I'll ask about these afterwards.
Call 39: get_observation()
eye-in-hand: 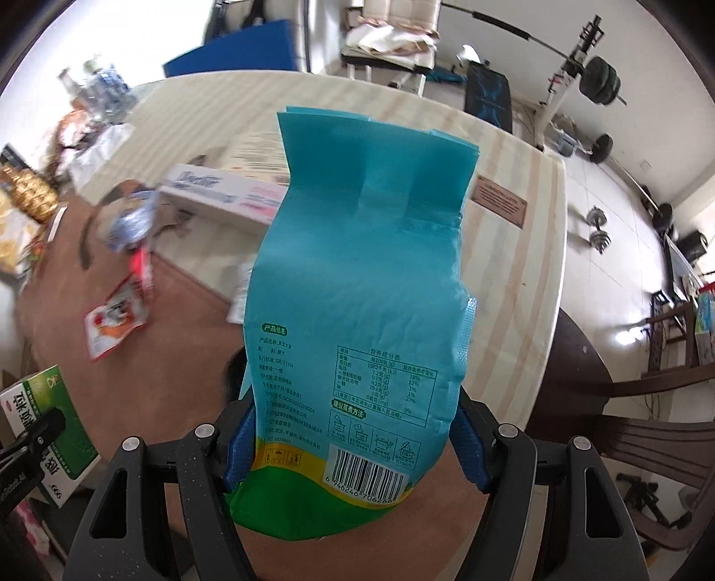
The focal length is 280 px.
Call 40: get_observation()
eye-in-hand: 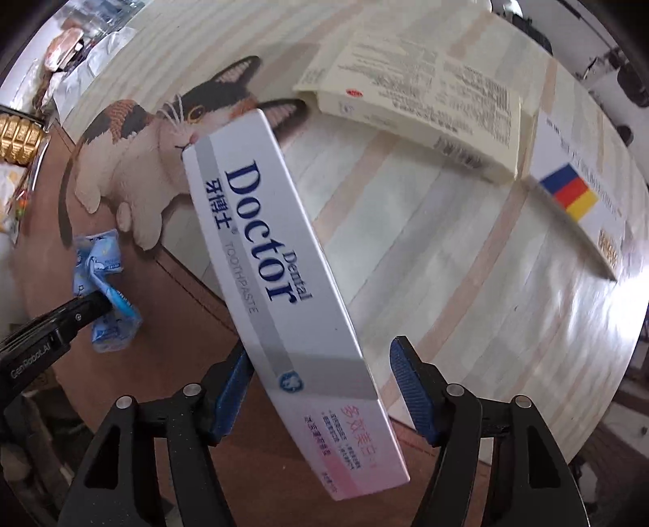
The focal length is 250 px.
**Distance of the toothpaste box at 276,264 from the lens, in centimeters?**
Roughly 8.7 centimeters

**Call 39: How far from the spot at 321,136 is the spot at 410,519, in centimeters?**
Roughly 28.8 centimeters

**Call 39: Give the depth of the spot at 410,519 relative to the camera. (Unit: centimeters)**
Roughly 19.2 centimeters

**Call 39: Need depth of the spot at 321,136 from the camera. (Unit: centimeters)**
Roughly 8.8 centimeters

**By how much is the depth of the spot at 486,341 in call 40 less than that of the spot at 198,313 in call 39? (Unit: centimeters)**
6.6 centimeters

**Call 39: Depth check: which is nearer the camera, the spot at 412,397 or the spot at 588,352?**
The spot at 412,397

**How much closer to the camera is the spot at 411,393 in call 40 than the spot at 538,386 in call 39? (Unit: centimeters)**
14.4 centimeters

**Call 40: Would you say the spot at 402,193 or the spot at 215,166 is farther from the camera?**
The spot at 402,193

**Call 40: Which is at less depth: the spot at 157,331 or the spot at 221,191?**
The spot at 221,191

